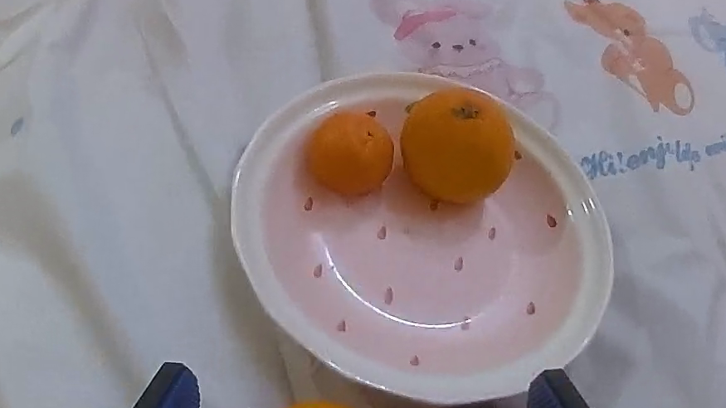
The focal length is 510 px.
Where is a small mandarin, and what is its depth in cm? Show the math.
Position in the image: (351, 152)
Edge pixels: (303, 153), (394, 153)
Apparent span = 394 - 303 = 91 px
Real span ≈ 4.7 cm
Distance from the camera = focal length * real span / apparent span = 510 * 4.7 / 91 = 26.3 cm
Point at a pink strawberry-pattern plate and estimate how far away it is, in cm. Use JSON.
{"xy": [442, 322], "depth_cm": 24.5}
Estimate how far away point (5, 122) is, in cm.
22.5
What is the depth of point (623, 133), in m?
0.313
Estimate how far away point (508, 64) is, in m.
0.334
